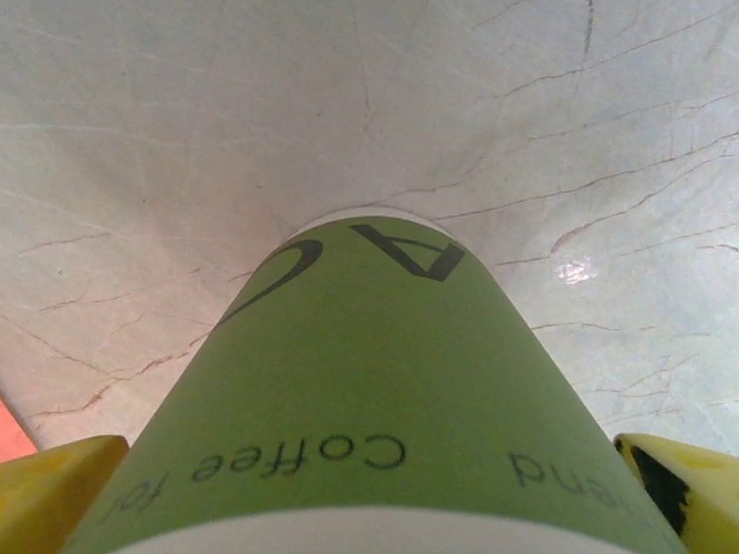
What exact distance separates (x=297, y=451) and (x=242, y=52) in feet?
0.30

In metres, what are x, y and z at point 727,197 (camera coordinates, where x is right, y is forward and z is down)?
(0.086, 0.127, -0.019)

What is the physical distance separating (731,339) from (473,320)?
0.11 m

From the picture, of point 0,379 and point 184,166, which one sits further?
point 0,379

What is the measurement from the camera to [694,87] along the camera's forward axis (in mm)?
115

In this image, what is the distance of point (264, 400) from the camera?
0.204 ft

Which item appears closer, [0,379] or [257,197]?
[257,197]

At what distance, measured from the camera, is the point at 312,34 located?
0.11 meters

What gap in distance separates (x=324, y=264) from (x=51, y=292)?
0.289 ft

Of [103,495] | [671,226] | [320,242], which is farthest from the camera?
[671,226]

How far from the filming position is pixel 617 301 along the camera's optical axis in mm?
140

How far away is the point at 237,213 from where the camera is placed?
0.420 feet

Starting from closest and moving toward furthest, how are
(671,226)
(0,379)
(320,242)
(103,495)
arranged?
(103,495), (320,242), (671,226), (0,379)

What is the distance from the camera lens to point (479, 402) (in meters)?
0.06

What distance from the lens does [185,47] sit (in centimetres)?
11.1

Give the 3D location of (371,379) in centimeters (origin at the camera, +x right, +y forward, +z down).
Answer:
(0.0, 6.3, 1.2)

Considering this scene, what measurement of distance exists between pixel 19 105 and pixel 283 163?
0.200 ft

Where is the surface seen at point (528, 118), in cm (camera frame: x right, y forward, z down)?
(3.6, 11.8, -3.6)

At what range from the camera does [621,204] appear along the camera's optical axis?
0.13 metres

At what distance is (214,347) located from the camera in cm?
8.3

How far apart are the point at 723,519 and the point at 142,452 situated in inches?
2.81

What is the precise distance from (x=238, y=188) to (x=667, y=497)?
0.340 feet
